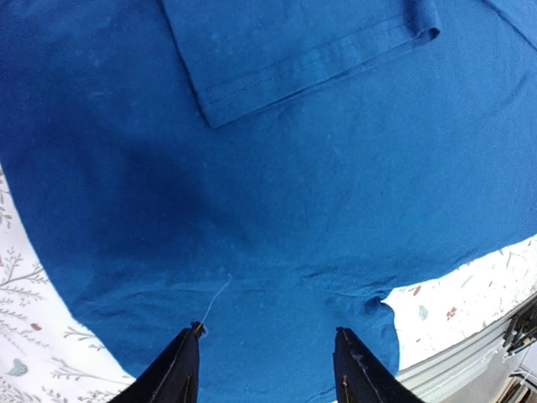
Suppose the arm on whichever side of the frame is closer handles the bare floral table cover near <54, 361>. Is that the left-side arm?

yes

Were the photo reflected across its horizontal midline, where would the bare floral table cover near <54, 361> end up, left or right?

left

